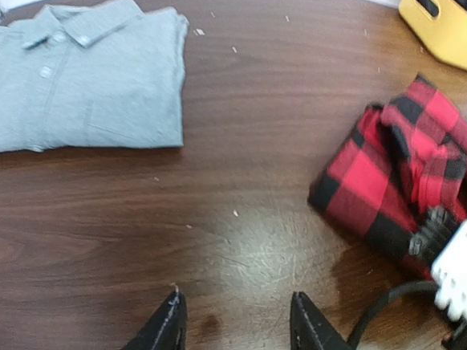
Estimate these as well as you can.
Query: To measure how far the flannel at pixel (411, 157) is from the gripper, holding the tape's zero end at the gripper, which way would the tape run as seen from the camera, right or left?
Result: right
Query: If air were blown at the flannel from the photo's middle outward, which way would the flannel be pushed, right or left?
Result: right
